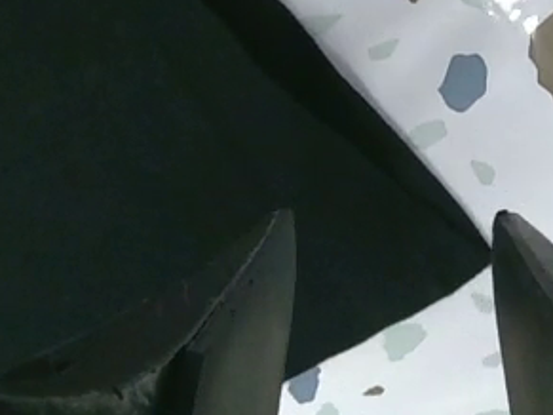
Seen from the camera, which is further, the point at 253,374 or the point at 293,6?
the point at 293,6

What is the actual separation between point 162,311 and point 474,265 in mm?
133

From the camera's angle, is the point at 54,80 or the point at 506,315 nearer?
the point at 506,315

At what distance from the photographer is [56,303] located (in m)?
0.236

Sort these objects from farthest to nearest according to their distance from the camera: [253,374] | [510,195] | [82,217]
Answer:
1. [82,217]
2. [510,195]
3. [253,374]

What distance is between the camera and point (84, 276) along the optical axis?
9.08 inches

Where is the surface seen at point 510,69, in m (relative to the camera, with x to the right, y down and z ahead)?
(0.060, -0.035, 0.183)

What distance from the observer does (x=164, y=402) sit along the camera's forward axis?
0.250ft

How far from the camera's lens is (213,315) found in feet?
0.314

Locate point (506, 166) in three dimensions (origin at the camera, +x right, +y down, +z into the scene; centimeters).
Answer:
(6.2, -1.1, 19.6)

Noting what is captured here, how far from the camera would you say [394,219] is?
0.208 m

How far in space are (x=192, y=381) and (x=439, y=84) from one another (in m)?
0.125

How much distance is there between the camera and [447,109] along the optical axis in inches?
7.50

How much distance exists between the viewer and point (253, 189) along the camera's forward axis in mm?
210

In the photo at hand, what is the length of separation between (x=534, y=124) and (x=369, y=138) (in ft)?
0.145

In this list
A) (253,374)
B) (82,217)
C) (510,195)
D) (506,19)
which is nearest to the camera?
(253,374)

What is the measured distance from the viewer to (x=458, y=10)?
178mm

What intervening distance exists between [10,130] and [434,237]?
0.118 metres

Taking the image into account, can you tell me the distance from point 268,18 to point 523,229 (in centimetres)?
8.9

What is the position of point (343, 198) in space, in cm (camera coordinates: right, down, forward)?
(1.9, -0.2, 20.7)

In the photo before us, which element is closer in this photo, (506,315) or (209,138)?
(506,315)

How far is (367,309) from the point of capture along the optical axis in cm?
22.4

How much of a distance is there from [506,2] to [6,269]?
160 millimetres
